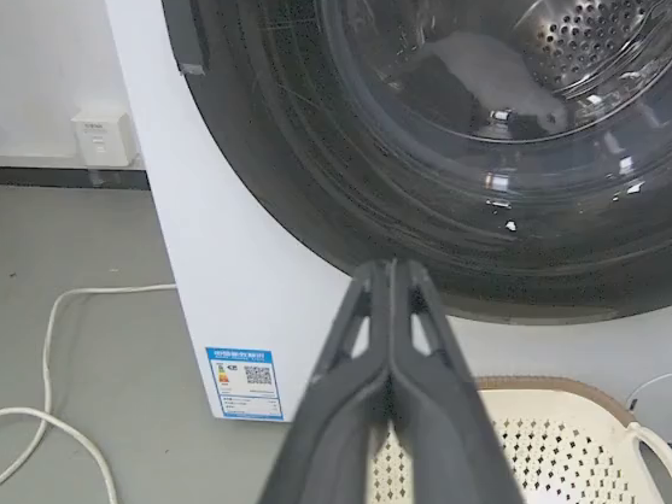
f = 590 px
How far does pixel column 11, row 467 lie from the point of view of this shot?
I'd estimate 69.7 centimetres.
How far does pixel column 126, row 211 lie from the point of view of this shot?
I'd estimate 114.8 centimetres.
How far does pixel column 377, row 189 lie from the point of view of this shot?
I'd estimate 45.7 centimetres.
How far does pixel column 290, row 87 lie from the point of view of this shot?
I'd estimate 42.0 centimetres.
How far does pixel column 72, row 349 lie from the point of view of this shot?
I'd estimate 85.2 centimetres.
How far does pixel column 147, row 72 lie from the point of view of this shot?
I'd estimate 44.8 centimetres.
